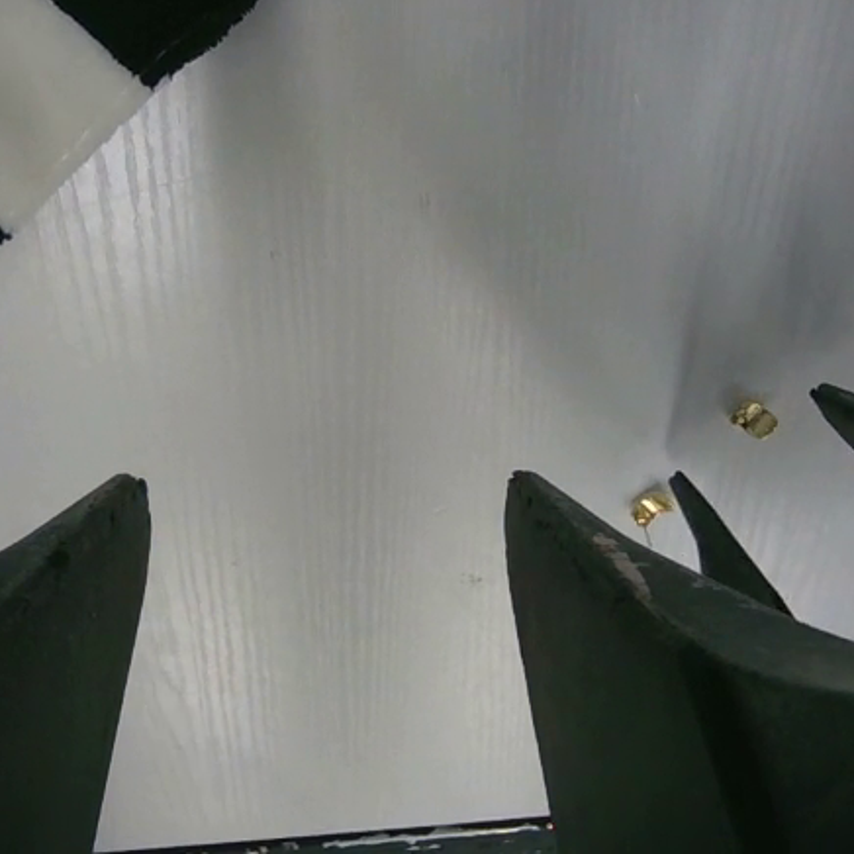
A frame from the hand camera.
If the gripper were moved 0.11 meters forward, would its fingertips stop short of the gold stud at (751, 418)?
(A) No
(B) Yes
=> A
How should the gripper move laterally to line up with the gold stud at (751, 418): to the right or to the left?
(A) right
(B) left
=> A
